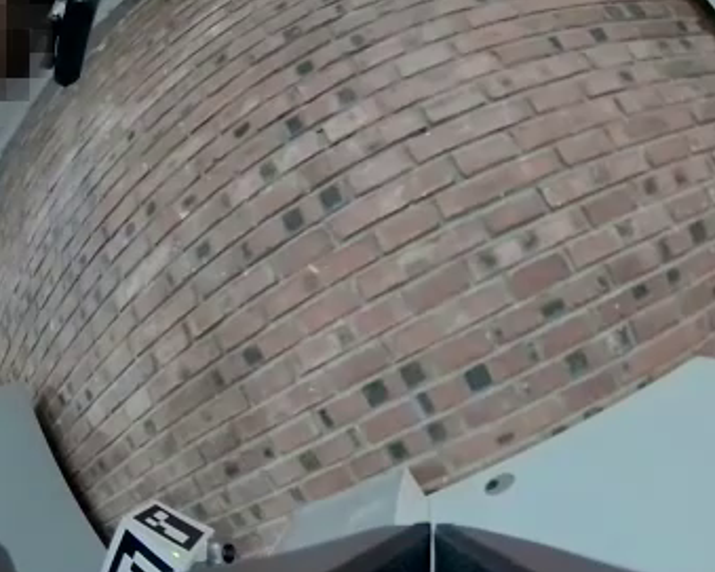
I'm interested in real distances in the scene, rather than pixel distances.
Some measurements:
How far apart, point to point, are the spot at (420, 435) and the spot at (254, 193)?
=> ~56.0 cm.
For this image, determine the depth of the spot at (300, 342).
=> ~59.5 cm.
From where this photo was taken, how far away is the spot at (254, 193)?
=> ~64.3 cm.
